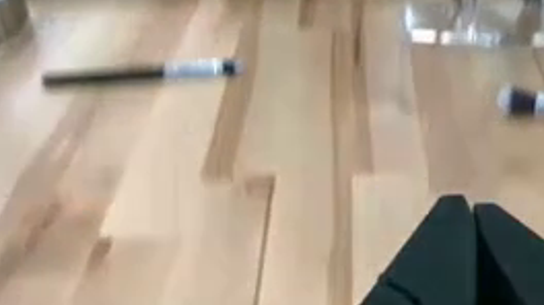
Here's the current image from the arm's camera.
If you stretched a string from the spot at (71,141) straight to the spot at (124,170), how long would it be, in centimetres? -> Around 5.1 centimetres.
Which of these two is further from the camera: the spot at (303,159), the spot at (155,102)? -> The spot at (155,102).
How far does the spot at (71,141) lie from the point of view of this shot, in centimetres? -> Around 44.8 centimetres.
In this picture, how far from the camera is the spot at (130,77), in centimetres? -> Around 50.1 centimetres.
Looking at this photo, would you say the spot at (124,170) is nearer to the camera than the spot at (421,42)? -> Yes.
Please verify whether the lens is less than 70 centimetres from the spot at (297,182). -> Yes.
